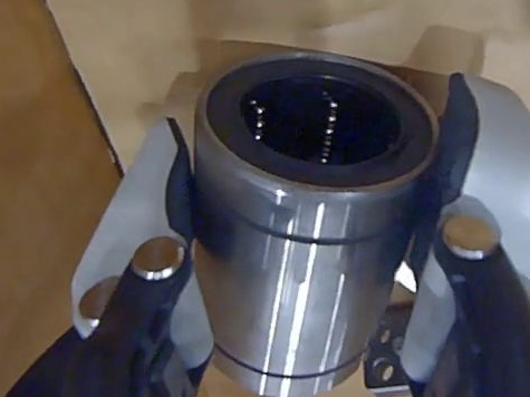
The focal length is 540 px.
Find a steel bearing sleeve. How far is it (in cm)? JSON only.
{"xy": [310, 235], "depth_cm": 9.5}
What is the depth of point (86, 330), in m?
0.078
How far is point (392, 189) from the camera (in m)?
0.094
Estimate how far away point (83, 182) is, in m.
0.150
